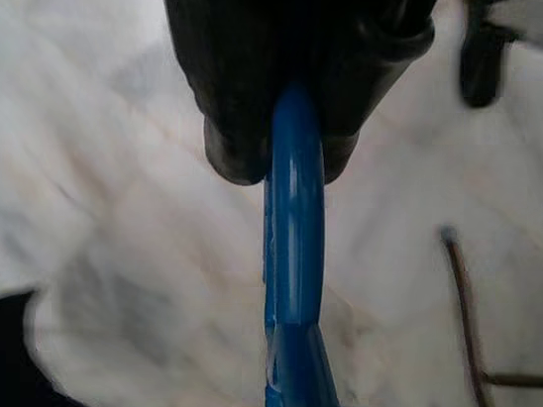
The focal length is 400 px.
Taking depth into account, pixel (363, 265) and pixel (128, 53) are 536 mm apart.
Taking depth into account, pixel (349, 282) and pixel (94, 67) are 576 mm apart.
Taking depth into account, pixel (291, 316) and pixel (186, 60) are 46 mm apart.
Pixel (363, 265) sits 676 mm from the camera.
